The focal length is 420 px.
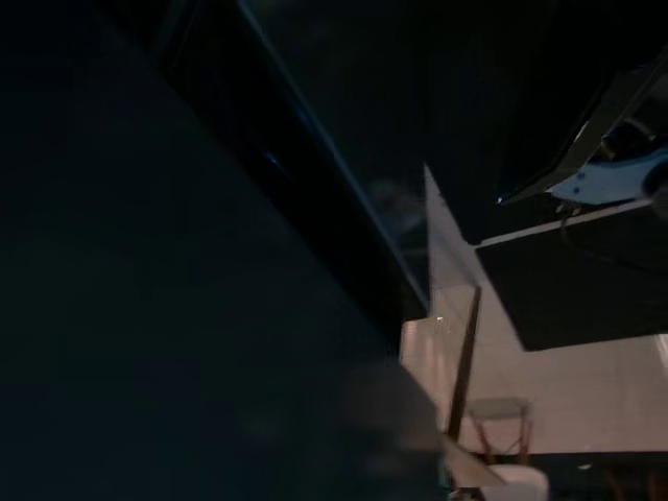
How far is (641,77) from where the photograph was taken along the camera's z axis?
0.066 metres

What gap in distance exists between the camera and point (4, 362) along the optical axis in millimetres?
126

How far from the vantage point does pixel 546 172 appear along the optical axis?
0.286 feet

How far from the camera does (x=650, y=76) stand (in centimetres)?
6.6

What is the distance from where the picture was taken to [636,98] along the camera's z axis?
0.070 metres
